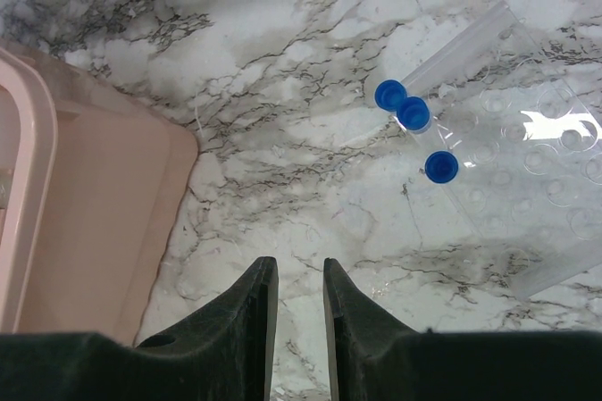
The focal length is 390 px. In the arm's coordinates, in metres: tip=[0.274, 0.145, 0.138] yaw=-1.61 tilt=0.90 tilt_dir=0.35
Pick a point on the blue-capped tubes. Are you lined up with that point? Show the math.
Blue-capped tubes: at (414, 112)
Where the gripper would land if lowered straight down: (386, 234)
Error right in the image ≈ 0.037 m
Error up in the image ≈ 0.061 m
Image right, in the arm's axes = (cos(yaw), sin(yaw)) = (cos(-1.61), sin(-1.61)) = (-0.039, -0.999)
Image up, in the arm's axes = (-sin(yaw), cos(yaw)) = (0.999, -0.039)
Move = error right × image right + error up × image up = 0.037 × (-0.039, -0.999) + 0.061 × (0.999, -0.039) = (0.059, -0.039) m
Target = tip + move = (0.274, 0.145) + (0.059, -0.039) = (0.333, 0.106) m
Distance to move = √(0.059² + (-0.039)²) = 0.071 m
Lined up (within 0.02 m)? 0.071 ≥ 0.02, so no
